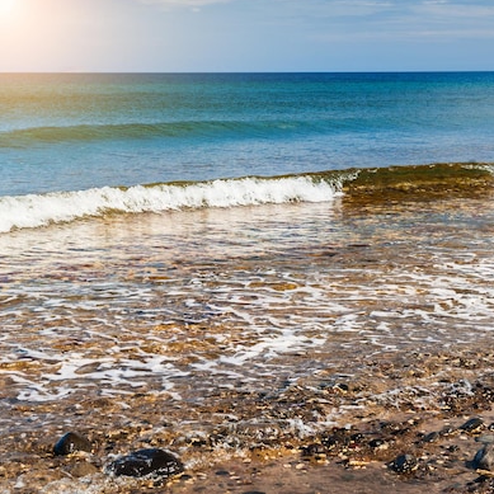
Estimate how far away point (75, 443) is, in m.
5.531
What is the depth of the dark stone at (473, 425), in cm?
588.3
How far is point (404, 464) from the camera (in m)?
5.262
